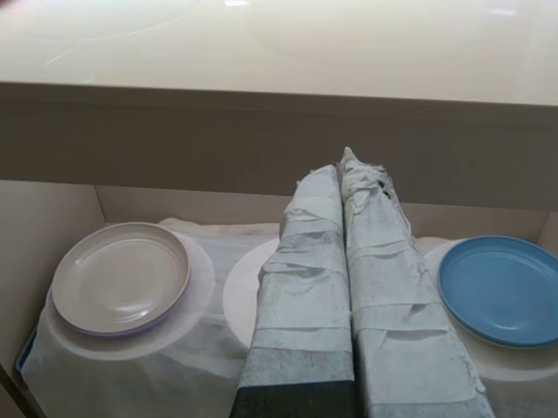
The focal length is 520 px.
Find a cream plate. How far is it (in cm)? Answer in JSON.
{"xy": [120, 279], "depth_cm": 75.1}
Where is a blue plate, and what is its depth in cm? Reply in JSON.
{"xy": [509, 290], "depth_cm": 74.0}
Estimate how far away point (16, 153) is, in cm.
41.5
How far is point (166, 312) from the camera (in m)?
0.699
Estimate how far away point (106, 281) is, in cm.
74.9
